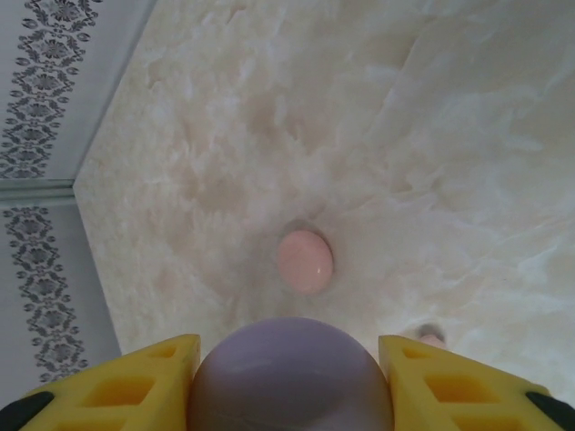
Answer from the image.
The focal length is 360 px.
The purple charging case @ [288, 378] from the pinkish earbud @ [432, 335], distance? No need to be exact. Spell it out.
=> one hundred seventy-eight millimetres
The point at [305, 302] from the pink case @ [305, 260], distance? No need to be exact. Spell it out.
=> forty-nine millimetres
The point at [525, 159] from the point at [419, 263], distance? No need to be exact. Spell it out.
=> eighty-three millimetres
